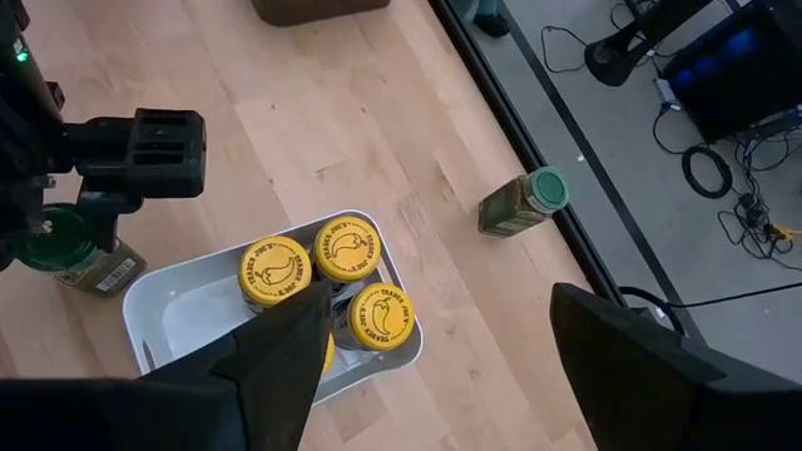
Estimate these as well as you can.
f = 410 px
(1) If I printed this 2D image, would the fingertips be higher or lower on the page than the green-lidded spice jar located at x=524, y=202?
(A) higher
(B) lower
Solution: B
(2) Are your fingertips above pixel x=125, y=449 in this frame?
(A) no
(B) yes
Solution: B
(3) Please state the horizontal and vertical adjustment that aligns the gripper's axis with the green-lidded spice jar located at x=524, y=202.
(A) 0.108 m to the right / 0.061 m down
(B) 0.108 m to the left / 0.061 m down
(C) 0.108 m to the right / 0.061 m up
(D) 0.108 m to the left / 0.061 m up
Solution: A
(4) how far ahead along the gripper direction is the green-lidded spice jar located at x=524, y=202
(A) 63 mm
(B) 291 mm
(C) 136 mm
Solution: B
